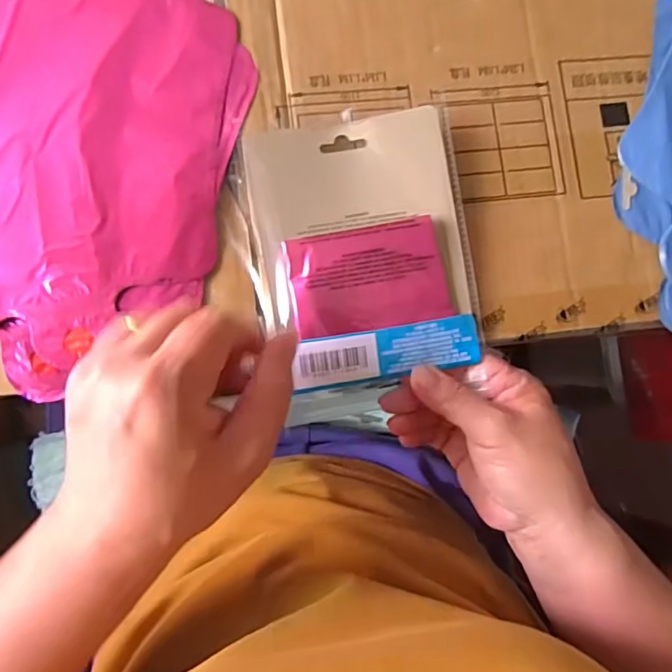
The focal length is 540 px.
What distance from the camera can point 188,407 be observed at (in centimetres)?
19.9

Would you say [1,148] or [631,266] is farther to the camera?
[631,266]

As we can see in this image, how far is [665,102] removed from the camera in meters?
0.340

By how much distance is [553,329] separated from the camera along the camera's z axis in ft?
1.059

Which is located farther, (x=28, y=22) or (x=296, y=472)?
(x=296, y=472)

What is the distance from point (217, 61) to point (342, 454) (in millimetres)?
293

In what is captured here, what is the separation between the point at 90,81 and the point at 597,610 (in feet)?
1.320

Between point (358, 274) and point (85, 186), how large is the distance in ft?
0.524

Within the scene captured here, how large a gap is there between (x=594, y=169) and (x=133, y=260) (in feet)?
0.930

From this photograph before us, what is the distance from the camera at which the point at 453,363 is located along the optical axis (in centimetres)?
31.0

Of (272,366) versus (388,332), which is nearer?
(272,366)

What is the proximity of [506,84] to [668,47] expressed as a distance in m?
0.112

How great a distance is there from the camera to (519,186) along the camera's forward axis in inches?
12.94

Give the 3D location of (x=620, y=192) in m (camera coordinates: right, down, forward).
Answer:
(0.178, -0.090, 0.335)

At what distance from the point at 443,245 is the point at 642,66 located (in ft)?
0.601

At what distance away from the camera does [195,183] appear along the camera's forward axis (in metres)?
0.307

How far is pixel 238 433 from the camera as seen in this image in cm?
21.6

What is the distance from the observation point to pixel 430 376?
0.995 ft

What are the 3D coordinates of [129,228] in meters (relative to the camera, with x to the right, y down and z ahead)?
(-0.115, -0.060, 0.299)

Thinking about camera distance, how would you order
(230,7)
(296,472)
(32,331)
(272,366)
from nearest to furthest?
(272,366) → (32,331) → (230,7) → (296,472)

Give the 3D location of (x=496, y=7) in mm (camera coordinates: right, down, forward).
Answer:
(101, -208, 339)

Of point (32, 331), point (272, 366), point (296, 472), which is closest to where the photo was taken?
point (272, 366)

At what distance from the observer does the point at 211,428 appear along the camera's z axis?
208 millimetres
